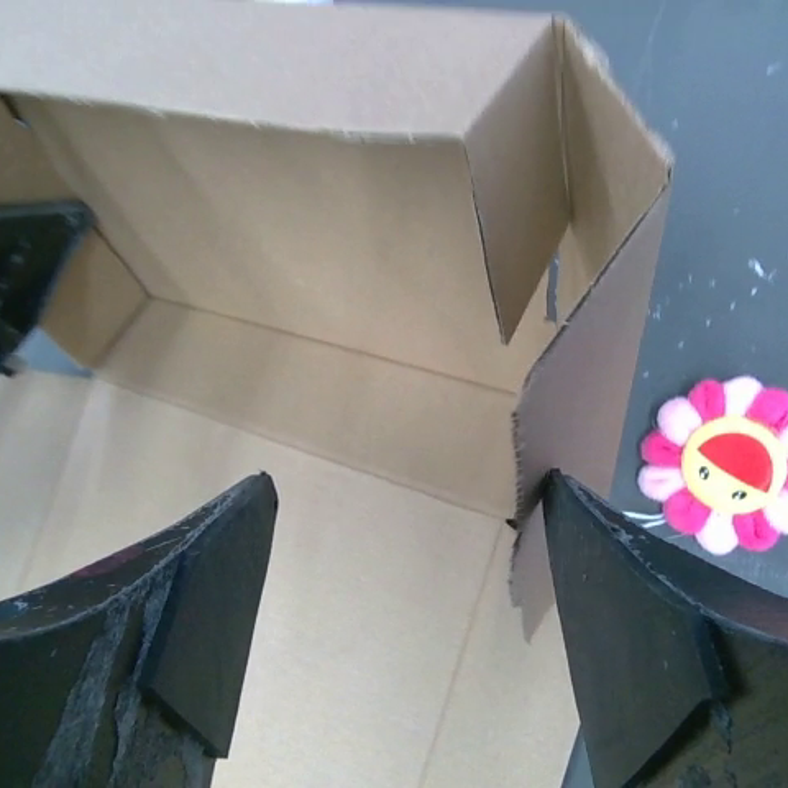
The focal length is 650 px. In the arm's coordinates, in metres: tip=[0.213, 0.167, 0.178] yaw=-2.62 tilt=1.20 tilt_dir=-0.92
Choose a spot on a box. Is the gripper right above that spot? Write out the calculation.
Box: at (335, 196)
Where the gripper would land: (520, 544)
Gap right in the picture ≈ -0.047 m
Gap up in the picture ≈ 0.119 m
Picture right, in the arm's axes = (cos(yaw), sin(yaw)) = (cos(-2.62), sin(-2.62)) = (-0.867, -0.498)
Picture up, in the arm's axes = (-sin(yaw), cos(yaw)) = (0.498, -0.867)
Move = gap right × picture right + gap up × picture up = -0.047 × (-0.867, -0.498) + 0.119 × (0.498, -0.867) = (0.100, -0.080) m
Goal = tip + move = (0.213, 0.167) + (0.100, -0.080) = (0.313, 0.087) m
Distance to move = √(0.100² + (-0.080)²) = 0.128 m
Lined up (within 0.02 m)? 0.128 ≥ 0.02, so no
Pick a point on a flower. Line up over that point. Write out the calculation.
Flower: at (733, 471)
Where the gripper would land: (520, 544)
Gap right in the picture ≈ 0.091 m
Gap up in the picture ≈ 0.025 m
Picture right, in the arm's axes = (cos(yaw), sin(yaw)) = (cos(-2.62), sin(-2.62)) = (-0.867, -0.498)
Picture up, in the arm's axes = (-sin(yaw), cos(yaw)) = (0.498, -0.867)
Move = gap right × picture right + gap up × picture up = 0.091 × (-0.867, -0.498) + 0.025 × (0.498, -0.867) = (-0.066, -0.067) m
Goal = tip + move = (0.213, 0.167) + (-0.066, -0.067) = (0.147, 0.100) m
Distance to move = √((-0.066)² + (-0.067)²) = 0.094 m
Lined up before the move (within 0.02 m)? 0.094 ≥ 0.02, so no
